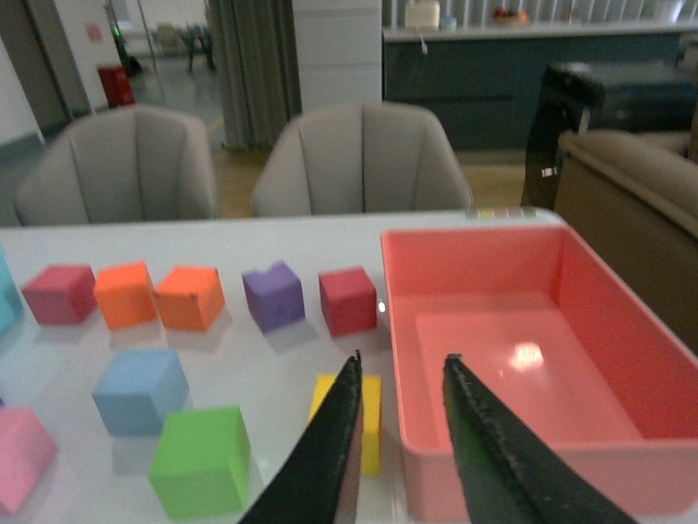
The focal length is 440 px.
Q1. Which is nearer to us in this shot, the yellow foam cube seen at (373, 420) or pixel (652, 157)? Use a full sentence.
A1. In the comparison between the yellow foam cube seen at (373, 420) and pixel (652, 157), the closer to the camera is the yellow foam cube seen at (373, 420).

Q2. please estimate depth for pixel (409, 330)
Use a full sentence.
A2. The distance from the camera to pixel (409, 330) is 55.4 cm.

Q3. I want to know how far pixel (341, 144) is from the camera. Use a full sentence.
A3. In camera coordinates, pixel (341, 144) has a depth of 101.2 cm.

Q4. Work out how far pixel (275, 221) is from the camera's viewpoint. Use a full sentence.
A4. From where the picture was taken, pixel (275, 221) is about 84.6 cm away.

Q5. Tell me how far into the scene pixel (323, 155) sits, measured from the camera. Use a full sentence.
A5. The range from the camera to pixel (323, 155) is 100.9 cm.

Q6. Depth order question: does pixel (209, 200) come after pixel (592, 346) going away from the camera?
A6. yes

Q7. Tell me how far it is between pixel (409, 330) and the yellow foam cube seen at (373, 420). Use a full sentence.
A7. The straight-line distance between pixel (409, 330) and the yellow foam cube seen at (373, 420) is 21.0 cm.

